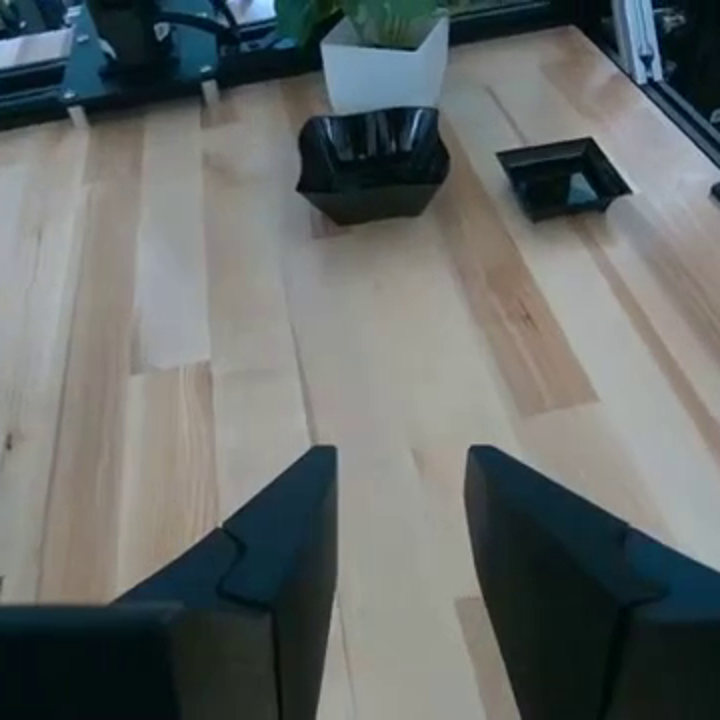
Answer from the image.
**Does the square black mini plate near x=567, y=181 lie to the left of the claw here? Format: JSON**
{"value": false}

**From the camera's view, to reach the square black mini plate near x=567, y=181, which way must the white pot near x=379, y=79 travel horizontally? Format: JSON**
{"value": "right"}

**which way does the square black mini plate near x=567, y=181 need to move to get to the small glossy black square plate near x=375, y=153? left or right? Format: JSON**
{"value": "left"}

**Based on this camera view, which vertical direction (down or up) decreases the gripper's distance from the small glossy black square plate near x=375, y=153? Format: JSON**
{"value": "up"}

